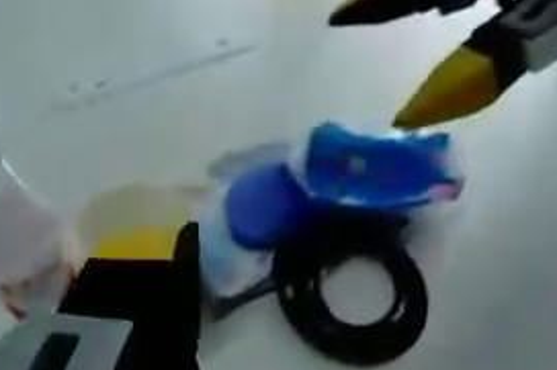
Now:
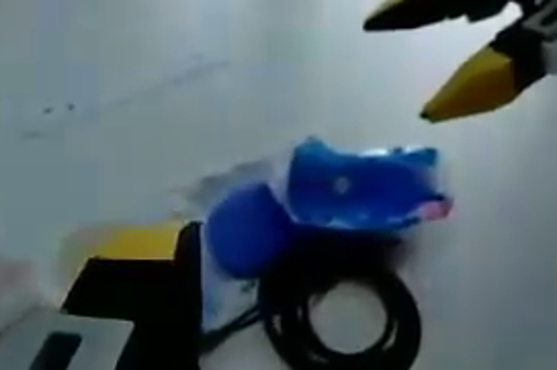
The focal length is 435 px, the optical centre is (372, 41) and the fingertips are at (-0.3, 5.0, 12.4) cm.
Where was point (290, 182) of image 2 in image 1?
[307, 160]
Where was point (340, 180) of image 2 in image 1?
[356, 160]
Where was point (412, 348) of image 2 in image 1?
[419, 322]
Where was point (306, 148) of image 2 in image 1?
[323, 129]
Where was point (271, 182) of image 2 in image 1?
[289, 160]
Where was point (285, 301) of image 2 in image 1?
[298, 273]
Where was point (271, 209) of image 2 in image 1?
[287, 185]
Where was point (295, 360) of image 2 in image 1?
[307, 330]
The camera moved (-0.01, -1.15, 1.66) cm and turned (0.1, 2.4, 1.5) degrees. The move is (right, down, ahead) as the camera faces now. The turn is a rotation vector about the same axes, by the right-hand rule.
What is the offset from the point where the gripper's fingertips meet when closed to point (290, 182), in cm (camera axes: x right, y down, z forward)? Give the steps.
Same point in image 1: (307, 160)
Lens distortion: too large to triangulate
Depth: about 30.5 cm
Right of the camera: about -6.0 cm
Down from the camera: about 10.3 cm
From the fingertips = (right, down, depth) - fingertips = (-6.0, 10.3, 30.5) - (-0.3, 5.0, 12.4) = (-5.7, 5.3, 18.1) cm
Between the fingers? no
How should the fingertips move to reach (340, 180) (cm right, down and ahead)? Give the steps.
Same point in image 1: (356, 160)
Lens distortion: too large to triangulate
Depth: about 32.7 cm
Right of the camera: about -2.4 cm
Down from the camera: about 10.9 cm
From the fingertips = (right, down, depth) - fingertips = (-2.4, 10.9, 32.7) - (-0.3, 5.0, 12.4) = (-2.1, 5.9, 20.3) cm
Between the fingers? no
